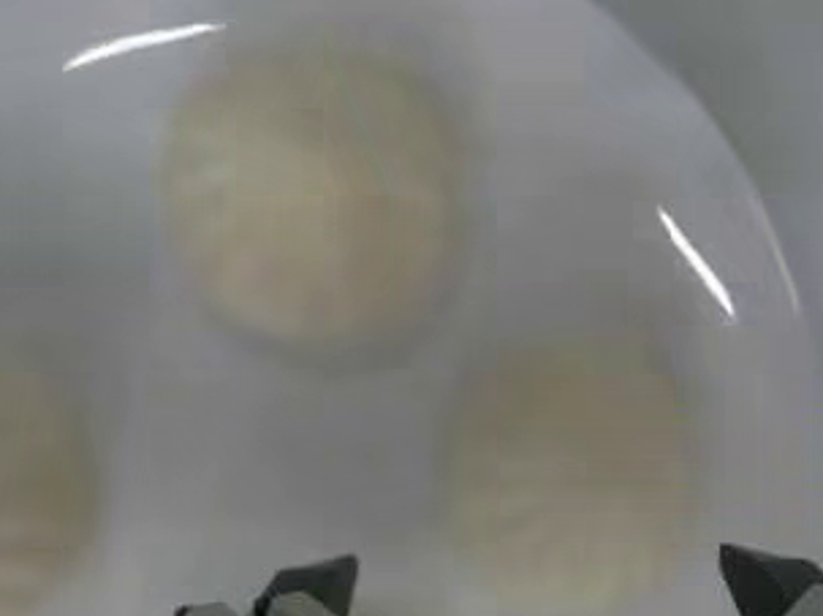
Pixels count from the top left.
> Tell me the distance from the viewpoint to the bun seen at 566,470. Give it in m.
It's about 0.282 m away.
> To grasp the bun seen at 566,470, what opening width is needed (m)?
I'd say 0.081 m.
